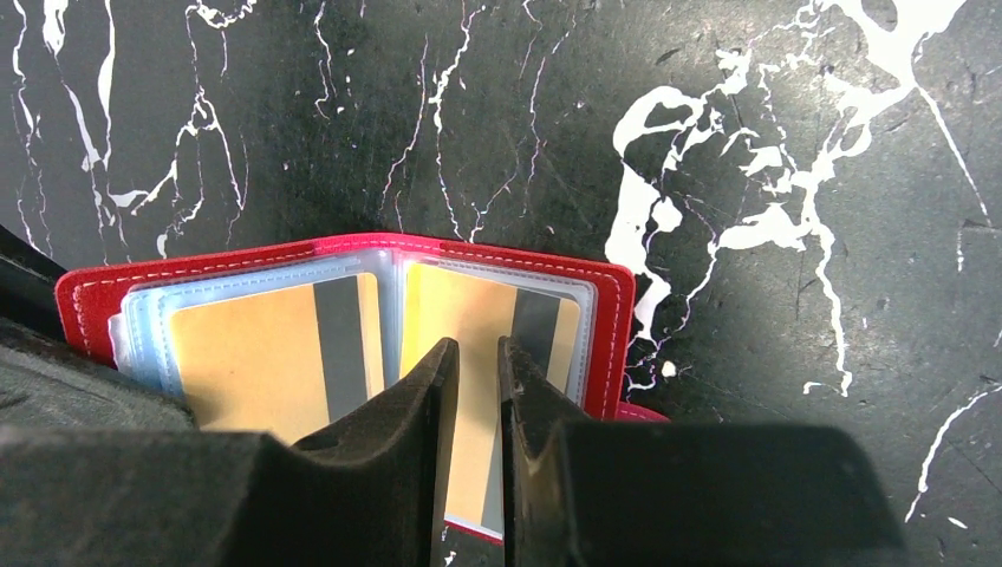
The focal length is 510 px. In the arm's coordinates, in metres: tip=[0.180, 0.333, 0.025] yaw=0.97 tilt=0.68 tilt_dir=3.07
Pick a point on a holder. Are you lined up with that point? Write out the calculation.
Holder: at (609, 313)
Where the gripper would land if lowered vertically: (477, 346)
Error right in the image ≈ 0.037 m
Error up in the image ≈ 0.013 m
Image right, in the arm's axes = (cos(yaw), sin(yaw)) = (cos(0.97), sin(0.97)) = (0.565, 0.825)
Image up, in the arm's axes = (-sin(yaw), cos(yaw)) = (-0.825, 0.565)
Move = error right × image right + error up × image up = 0.037 × (0.565, 0.825) + 0.013 × (-0.825, 0.565) = (0.010, 0.038) m
Target = tip + move = (0.180, 0.333) + (0.010, 0.038) = (0.190, 0.371) m
Length of the move = √(0.010² + 0.038²) = 0.039 m
Lined up (within 0.02 m)? 0.039 ≥ 0.02, so no
